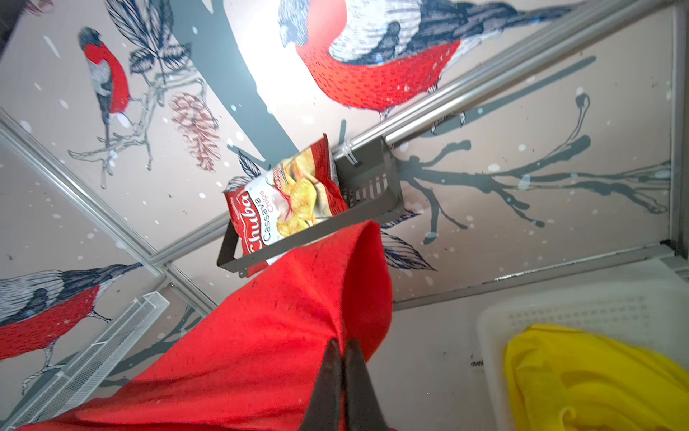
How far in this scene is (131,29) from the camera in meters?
0.463

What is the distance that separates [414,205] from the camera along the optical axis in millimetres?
537

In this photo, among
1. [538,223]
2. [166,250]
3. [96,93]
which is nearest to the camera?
[538,223]

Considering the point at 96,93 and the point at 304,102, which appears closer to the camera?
the point at 304,102

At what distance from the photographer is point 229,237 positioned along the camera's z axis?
547 millimetres

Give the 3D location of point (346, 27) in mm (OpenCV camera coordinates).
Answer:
(6, -281, 393)

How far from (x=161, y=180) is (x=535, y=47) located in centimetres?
80.5

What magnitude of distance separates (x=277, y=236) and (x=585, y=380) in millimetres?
485

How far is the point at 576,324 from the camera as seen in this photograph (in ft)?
1.204

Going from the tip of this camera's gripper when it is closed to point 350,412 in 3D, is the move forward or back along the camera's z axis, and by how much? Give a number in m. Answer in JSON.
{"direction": "back", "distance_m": 0.033}

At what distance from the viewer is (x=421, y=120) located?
392 millimetres

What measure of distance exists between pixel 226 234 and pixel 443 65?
1.733ft

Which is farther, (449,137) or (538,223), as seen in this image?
(538,223)

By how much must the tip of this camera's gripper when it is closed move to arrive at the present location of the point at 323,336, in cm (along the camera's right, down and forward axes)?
(-0.9, 0.8, 2.7)

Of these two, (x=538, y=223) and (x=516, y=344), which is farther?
(x=538, y=223)

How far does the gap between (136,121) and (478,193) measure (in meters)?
0.773

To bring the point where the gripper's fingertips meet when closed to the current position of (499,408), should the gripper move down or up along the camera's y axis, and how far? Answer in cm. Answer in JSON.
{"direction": "down", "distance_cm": 18.7}

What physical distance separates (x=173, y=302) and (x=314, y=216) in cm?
70.1

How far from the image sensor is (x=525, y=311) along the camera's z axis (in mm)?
389

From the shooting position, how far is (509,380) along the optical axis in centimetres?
33.4

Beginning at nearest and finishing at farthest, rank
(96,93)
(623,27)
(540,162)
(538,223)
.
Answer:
(623,27), (540,162), (538,223), (96,93)

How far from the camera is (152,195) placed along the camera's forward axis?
66.5cm

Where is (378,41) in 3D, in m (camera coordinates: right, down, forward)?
(0.057, -0.260, 0.393)

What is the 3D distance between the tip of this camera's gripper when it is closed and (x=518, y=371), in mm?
363

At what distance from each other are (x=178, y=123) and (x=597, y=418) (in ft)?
2.764

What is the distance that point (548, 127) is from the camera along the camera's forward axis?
404 millimetres

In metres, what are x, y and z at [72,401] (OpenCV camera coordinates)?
(-0.587, 0.384, 0.523)
